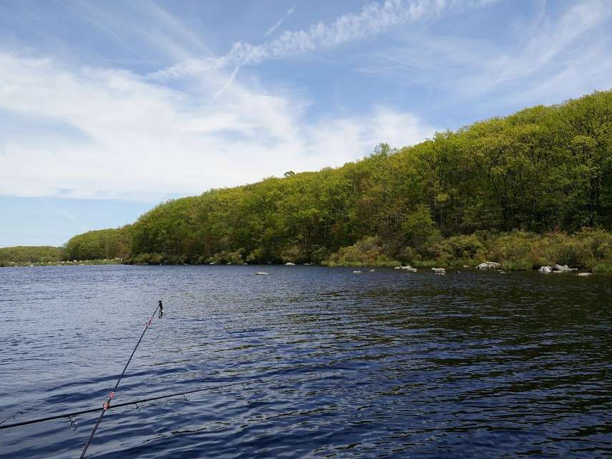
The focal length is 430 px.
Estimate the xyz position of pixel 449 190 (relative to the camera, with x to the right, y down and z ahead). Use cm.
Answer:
(2649, -723, 8014)

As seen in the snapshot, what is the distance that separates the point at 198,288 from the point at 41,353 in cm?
2724

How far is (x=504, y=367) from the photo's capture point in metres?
13.4

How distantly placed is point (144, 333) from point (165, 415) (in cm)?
1094

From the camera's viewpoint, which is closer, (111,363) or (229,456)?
(229,456)

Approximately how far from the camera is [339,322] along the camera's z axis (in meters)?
22.0

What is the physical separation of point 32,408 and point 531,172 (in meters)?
75.5

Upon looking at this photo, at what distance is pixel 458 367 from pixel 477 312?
11.0 m

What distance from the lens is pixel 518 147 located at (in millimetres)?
71590

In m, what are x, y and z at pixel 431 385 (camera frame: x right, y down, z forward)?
(3.33, 4.18, 11.71)

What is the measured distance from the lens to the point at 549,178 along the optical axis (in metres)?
65.3

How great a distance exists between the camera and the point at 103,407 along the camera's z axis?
31.8ft

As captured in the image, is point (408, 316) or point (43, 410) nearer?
point (43, 410)

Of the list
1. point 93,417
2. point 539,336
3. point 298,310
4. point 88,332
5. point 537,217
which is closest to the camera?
point 93,417

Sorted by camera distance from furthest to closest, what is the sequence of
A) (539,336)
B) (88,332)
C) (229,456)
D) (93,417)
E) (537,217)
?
(537,217) → (88,332) → (539,336) → (93,417) → (229,456)

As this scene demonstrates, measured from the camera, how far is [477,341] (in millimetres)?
16910

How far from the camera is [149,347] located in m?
17.1

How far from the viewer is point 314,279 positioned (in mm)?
51368

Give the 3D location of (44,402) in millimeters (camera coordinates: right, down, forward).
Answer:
(-6628, 4389, 10946)

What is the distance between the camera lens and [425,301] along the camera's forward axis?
2849cm

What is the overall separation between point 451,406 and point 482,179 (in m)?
76.0

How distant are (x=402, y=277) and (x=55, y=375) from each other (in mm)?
40845

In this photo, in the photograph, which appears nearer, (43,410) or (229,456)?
(229,456)
